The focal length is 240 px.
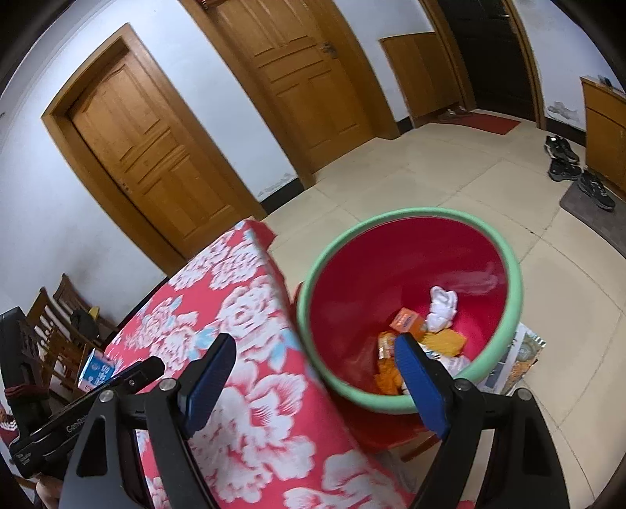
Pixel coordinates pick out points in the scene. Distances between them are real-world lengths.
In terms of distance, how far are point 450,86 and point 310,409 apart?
8.741 feet

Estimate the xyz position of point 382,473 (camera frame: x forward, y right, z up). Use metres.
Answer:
(0.112, 0.045, -0.132)

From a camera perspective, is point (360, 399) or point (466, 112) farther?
point (466, 112)

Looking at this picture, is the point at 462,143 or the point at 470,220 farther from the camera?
the point at 462,143

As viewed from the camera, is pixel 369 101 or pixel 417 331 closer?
pixel 417 331

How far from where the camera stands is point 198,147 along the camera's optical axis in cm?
148.1

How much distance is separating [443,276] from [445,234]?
0.10m

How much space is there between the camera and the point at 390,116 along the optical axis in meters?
1.61

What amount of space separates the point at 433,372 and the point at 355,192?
148.3 cm

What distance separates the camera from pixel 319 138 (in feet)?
5.89

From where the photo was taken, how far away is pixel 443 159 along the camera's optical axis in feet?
4.12

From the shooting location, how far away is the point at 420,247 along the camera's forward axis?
1.049 ft

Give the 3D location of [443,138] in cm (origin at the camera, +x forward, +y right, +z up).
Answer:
(142.9, 98.5, 101.7)

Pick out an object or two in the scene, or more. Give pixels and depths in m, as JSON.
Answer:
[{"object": "orange box", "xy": [407, 322], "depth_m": 0.395}]

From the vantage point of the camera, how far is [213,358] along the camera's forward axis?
0.09 metres

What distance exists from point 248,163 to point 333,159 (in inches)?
31.00

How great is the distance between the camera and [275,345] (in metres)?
0.22

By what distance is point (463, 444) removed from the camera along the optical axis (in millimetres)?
44
